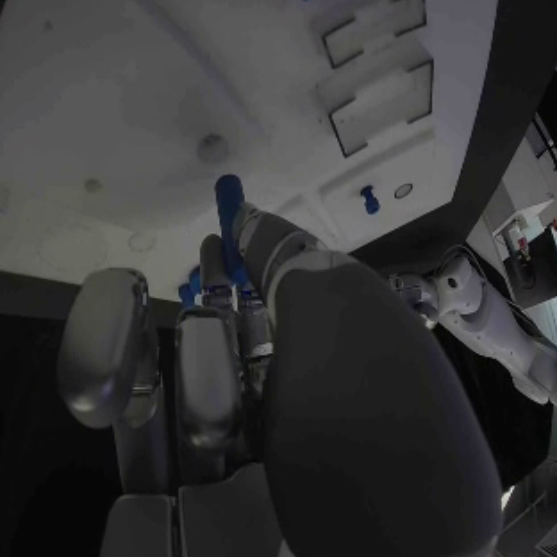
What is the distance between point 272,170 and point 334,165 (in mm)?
53

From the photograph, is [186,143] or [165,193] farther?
[165,193]

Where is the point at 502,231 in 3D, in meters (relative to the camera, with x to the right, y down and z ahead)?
(1.679, -0.350, 1.326)

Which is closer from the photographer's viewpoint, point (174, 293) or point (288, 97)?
point (288, 97)

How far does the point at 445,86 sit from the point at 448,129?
5.0 centimetres

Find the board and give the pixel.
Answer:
(111, 86)

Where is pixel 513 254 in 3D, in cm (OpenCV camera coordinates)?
(175.7, -21.1, 127.9)

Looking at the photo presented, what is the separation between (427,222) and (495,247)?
1.596 m

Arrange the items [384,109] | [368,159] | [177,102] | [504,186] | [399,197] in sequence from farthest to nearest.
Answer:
[504,186], [399,197], [368,159], [384,109], [177,102]

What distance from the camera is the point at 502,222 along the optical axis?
1.191m

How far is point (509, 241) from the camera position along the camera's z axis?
128.6 cm

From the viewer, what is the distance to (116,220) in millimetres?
151

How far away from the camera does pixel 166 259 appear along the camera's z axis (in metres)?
0.226

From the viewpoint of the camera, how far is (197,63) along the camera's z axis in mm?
91

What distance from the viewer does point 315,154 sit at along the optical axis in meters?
0.176

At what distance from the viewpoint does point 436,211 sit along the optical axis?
0.317 m

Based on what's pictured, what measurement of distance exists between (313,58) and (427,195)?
0.725ft

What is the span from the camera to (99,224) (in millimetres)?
156
